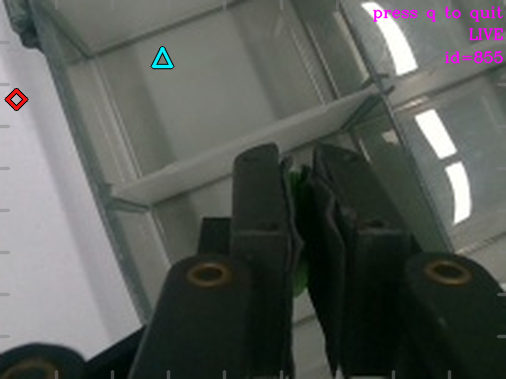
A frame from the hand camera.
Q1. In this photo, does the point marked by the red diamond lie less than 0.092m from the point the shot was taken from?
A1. nope

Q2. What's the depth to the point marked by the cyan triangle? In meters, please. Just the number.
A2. 0.157

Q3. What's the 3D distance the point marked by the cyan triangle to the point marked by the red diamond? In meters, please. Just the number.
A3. 0.046

